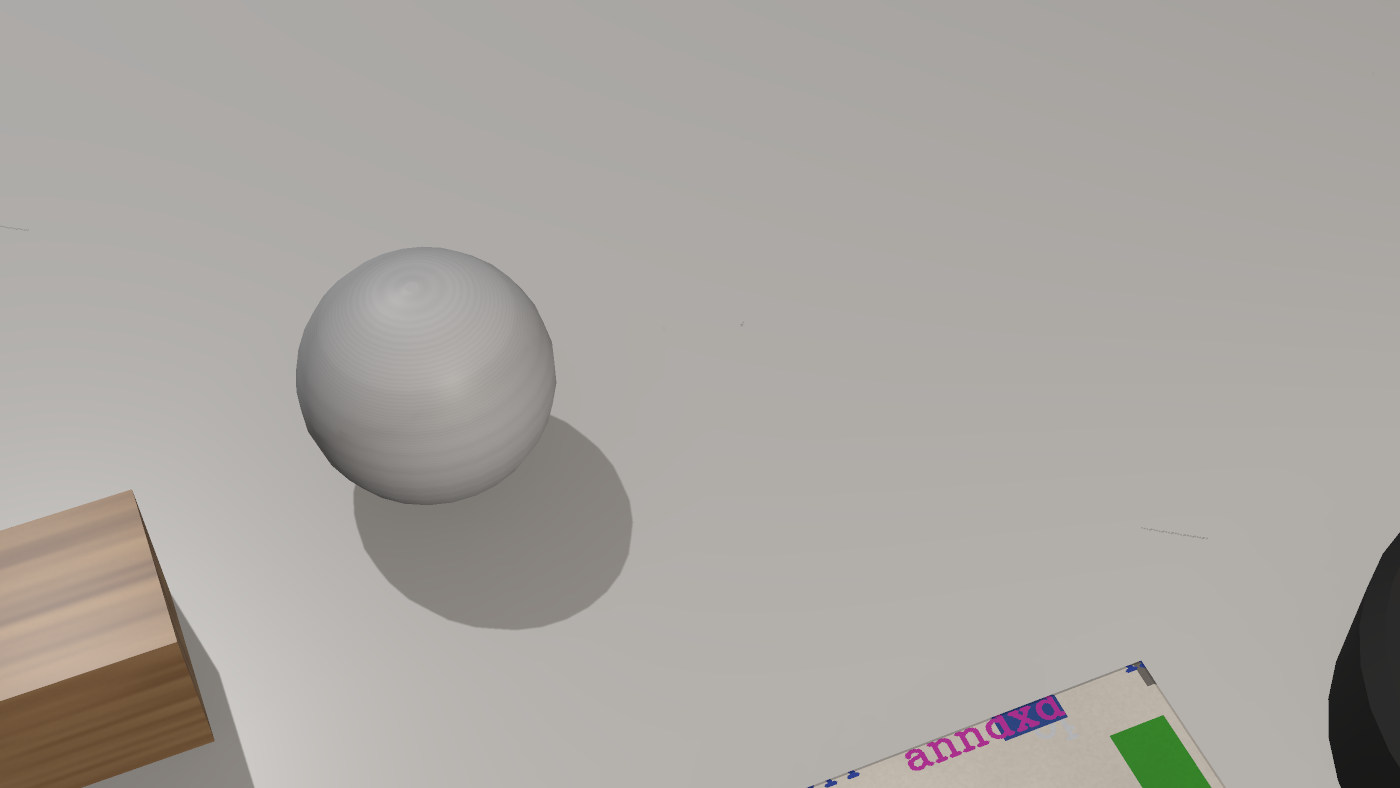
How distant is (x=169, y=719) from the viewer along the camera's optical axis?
0.401 metres

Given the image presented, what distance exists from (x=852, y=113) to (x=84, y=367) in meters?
0.209

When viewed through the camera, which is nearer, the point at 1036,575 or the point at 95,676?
the point at 95,676

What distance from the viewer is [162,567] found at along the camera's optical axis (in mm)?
441

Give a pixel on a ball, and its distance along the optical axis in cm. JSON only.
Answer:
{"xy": [425, 376], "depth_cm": 41.1}

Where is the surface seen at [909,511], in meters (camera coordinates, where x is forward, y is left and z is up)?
(0.449, -0.047, -0.026)

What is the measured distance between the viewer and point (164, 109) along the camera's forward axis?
541mm

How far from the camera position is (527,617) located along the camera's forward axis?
43.2 centimetres

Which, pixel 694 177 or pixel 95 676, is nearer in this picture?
pixel 95 676

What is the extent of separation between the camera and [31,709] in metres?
0.382

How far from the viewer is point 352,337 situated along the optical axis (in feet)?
1.361

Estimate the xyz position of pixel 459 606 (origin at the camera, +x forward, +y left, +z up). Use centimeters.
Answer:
(43.4, 5.2, -4.6)

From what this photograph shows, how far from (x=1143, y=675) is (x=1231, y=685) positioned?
2.03 inches

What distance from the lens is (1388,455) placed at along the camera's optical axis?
18.03 inches

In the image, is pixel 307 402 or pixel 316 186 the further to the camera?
pixel 316 186

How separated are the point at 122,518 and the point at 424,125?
0.556 feet

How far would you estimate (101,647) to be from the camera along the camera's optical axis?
0.384m

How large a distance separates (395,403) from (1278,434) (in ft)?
0.668
